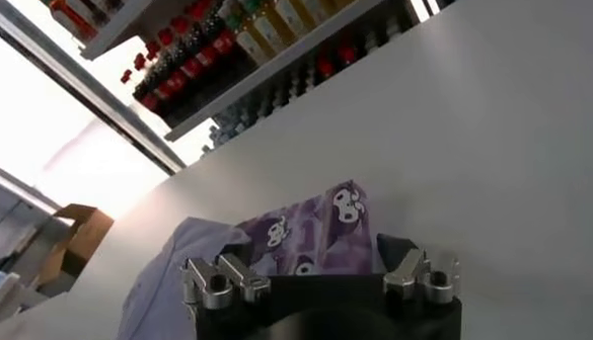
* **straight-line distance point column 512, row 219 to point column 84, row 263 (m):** 2.46
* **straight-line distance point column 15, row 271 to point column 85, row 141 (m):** 0.99
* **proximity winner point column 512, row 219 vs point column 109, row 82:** point column 512, row 219
